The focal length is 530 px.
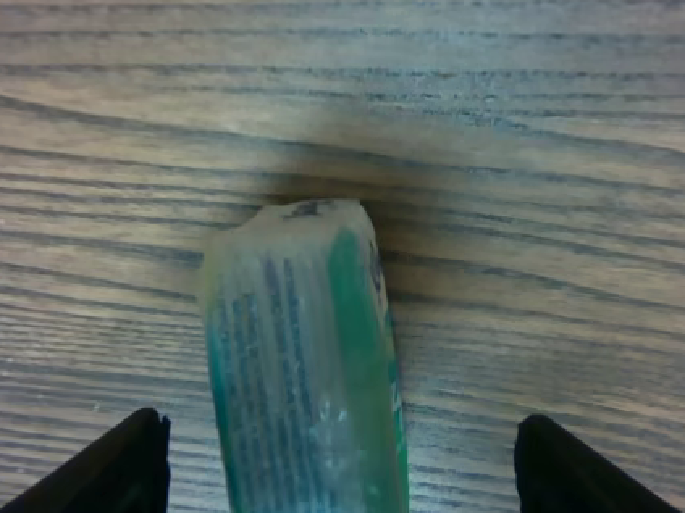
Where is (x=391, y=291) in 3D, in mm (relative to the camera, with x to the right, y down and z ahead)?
(12, 9, 131)

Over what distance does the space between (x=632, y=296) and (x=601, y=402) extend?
0.03 meters

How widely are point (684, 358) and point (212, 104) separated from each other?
13.3 centimetres

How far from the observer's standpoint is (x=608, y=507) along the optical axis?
63 mm

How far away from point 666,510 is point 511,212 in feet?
0.25

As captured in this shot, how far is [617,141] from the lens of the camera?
12.2 cm

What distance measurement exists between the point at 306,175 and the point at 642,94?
0.268 feet

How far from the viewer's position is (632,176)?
123 mm

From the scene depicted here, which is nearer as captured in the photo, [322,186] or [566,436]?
[566,436]

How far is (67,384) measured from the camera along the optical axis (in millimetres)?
140

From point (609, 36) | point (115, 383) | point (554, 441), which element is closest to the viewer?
point (554, 441)

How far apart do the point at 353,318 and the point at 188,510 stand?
9.6 centimetres

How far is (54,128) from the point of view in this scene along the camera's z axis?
0.426 ft

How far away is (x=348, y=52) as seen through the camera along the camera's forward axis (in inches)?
4.83

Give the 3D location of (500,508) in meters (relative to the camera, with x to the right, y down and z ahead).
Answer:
(0.042, 0.067, 0.137)

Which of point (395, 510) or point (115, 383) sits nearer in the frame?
point (395, 510)

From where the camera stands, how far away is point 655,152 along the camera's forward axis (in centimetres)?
12.1

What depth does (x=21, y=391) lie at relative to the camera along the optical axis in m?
0.14

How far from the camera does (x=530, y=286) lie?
0.420 ft

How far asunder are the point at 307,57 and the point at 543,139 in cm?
5.9

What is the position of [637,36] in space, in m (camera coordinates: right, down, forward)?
(0.068, -0.051, 0.118)

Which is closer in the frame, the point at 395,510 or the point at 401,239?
the point at 395,510

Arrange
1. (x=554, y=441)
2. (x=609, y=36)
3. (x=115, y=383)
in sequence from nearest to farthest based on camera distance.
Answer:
(x=554, y=441)
(x=609, y=36)
(x=115, y=383)
